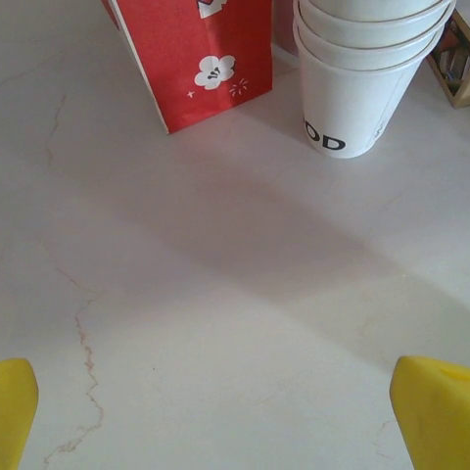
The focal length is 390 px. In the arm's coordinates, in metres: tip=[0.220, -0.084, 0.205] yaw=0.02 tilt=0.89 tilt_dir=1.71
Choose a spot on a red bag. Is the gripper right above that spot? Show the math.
Red bag: at (202, 53)
Spot straight below the gripper: (256, 398)
Error right in the picture ≈ -0.021 m
Error up in the picture ≈ 0.241 m
Picture right, in the arm's axes = (cos(yaw), sin(yaw)) = (cos(0.02), sin(0.02)) = (1.000, 0.020)
Picture up, in the arm's axes = (-sin(yaw), cos(yaw)) = (-0.020, 1.000)
Move = error right × picture right + error up × picture up = -0.021 × (1.000, 0.020) + 0.241 × (-0.020, 1.000) = (-0.026, 0.241) m
New position = tip + move = (0.220, -0.084) + (-0.026, 0.241) = (0.194, 0.157) m
Length of the move = √((-0.026)² + 0.241²) = 0.242 m
Lined up (within 0.02 m)? 0.242 ≥ 0.02, so no
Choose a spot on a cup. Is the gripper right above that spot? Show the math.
Cup: at (339, 31)
Spot straight below the gripper: (256, 398)
Error right in the picture ≈ 0.064 m
Error up in the picture ≈ 0.176 m
Picture right, in the arm's axes = (cos(yaw), sin(yaw)) = (cos(0.02), sin(0.02)) = (1.000, 0.020)
Picture up, in the arm's axes = (-sin(yaw), cos(yaw)) = (-0.020, 1.000)
Move = error right × picture right + error up × picture up = 0.064 × (1.000, 0.020) + 0.176 × (-0.020, 1.000) = (0.060, 0.177) m
New position = tip + move = (0.220, -0.084) + (0.060, 0.177) = (0.280, 0.093) m
Length of the move = √(0.060² + 0.177²) = 0.187 m
Lined up (within 0.02 m)? 0.187 ≥ 0.02, so no
